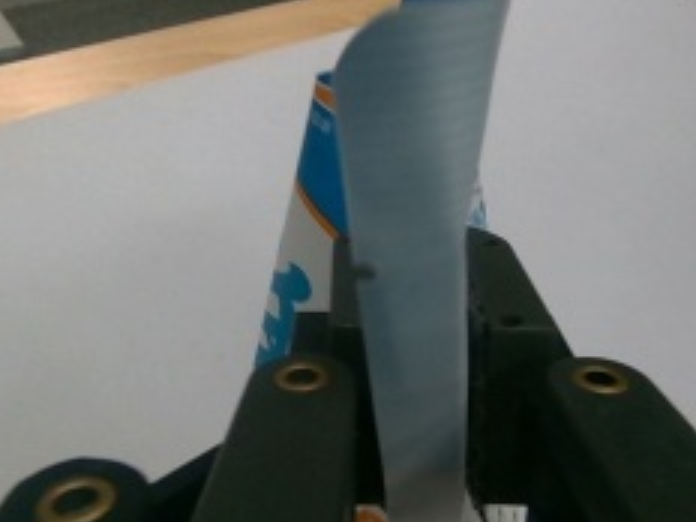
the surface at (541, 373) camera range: 0.078 meters
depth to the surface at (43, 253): 0.260 meters
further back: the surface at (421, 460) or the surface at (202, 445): The surface at (202, 445)
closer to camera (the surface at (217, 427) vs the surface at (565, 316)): The surface at (217, 427)
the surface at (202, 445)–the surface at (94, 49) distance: 0.260 meters
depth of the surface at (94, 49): 0.380 meters
